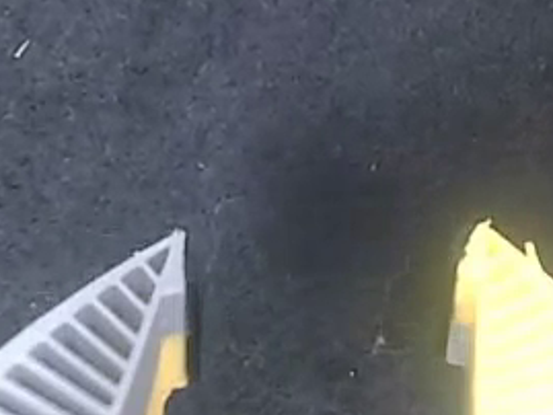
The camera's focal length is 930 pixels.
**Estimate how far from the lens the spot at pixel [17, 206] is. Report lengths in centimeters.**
14.6cm

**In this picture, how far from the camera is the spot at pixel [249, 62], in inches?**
5.3in

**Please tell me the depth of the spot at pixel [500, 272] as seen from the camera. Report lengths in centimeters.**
12.1cm

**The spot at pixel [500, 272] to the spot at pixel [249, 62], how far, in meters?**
0.047m

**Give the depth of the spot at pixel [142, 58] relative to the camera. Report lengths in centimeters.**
13.5cm

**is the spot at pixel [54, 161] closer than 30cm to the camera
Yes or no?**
yes

